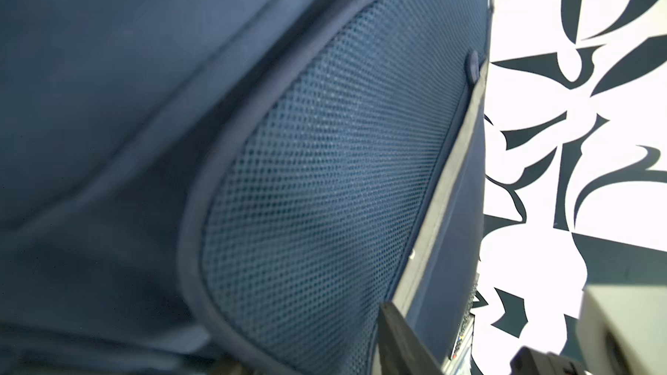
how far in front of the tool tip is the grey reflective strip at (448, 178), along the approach 0.061 metres more.
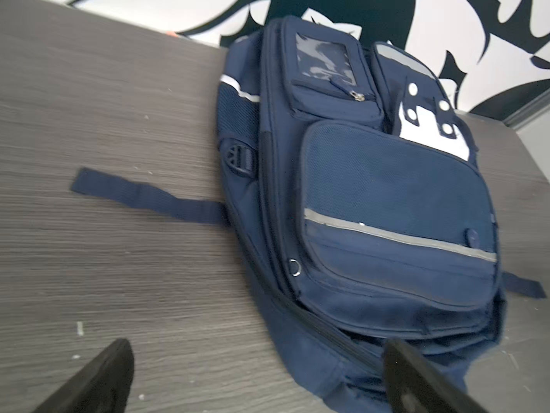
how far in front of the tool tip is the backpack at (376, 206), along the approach 0.157 metres more.
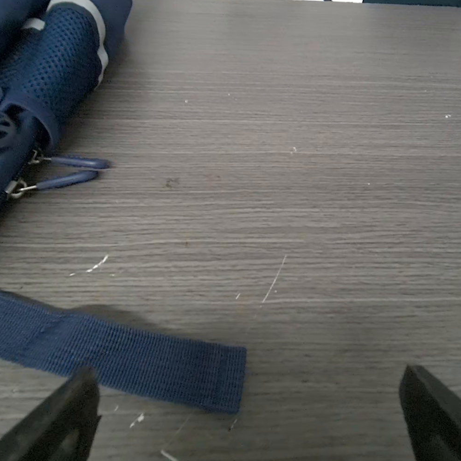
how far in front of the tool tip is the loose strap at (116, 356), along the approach 0.030 metres more.
